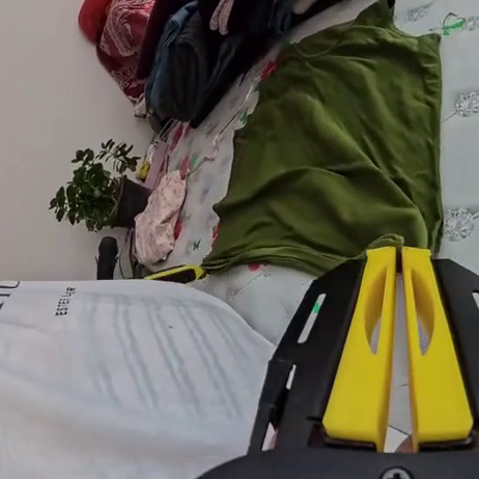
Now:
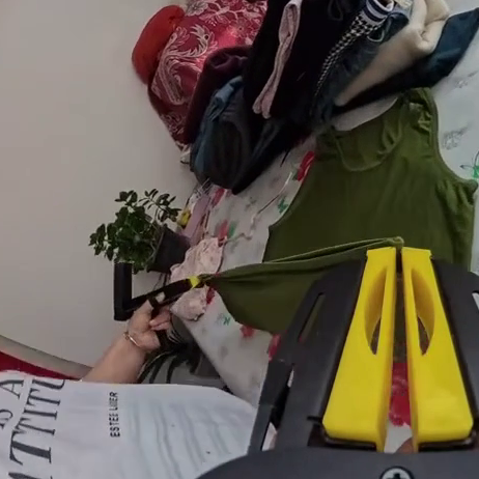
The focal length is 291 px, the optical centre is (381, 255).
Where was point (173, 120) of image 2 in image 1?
[124, 75]
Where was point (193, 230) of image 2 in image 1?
[154, 180]
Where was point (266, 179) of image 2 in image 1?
[226, 102]
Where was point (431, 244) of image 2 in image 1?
[407, 93]
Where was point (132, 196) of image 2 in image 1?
[88, 154]
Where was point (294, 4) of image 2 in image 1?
out of view
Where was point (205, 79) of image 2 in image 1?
[159, 6]
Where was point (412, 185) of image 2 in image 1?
[381, 51]
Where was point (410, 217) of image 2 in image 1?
[381, 77]
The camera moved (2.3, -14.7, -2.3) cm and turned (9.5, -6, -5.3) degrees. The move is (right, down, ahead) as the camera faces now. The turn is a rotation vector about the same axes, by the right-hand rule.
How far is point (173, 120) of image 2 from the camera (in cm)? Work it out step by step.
Same point in image 1: (124, 75)
Lens distortion: too large to triangulate
Depth: about 154.9 cm
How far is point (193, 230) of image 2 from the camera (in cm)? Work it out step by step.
Same point in image 1: (154, 180)
Lens distortion: too large to triangulate
Depth: about 144.0 cm
